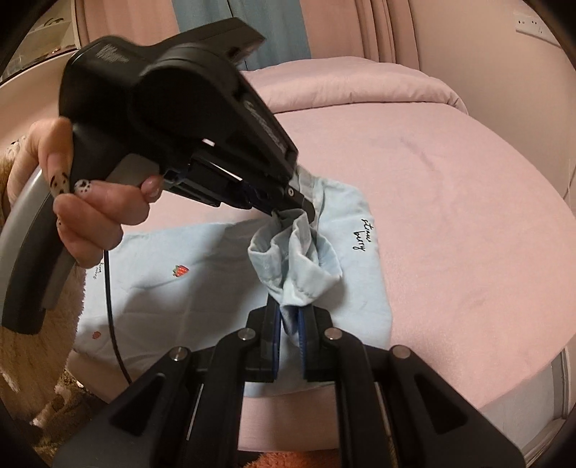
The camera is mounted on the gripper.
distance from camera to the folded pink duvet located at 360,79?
48.7 cm from the camera.
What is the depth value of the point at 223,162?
The camera is 10.4 cm from the point at 223,162.
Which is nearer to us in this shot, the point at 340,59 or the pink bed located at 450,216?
I'd say the pink bed located at 450,216.
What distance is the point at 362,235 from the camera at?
Somewhere near 18.2 cm.
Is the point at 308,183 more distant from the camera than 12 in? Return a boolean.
false
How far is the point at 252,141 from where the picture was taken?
The camera is 8.8 cm from the point at 252,141.
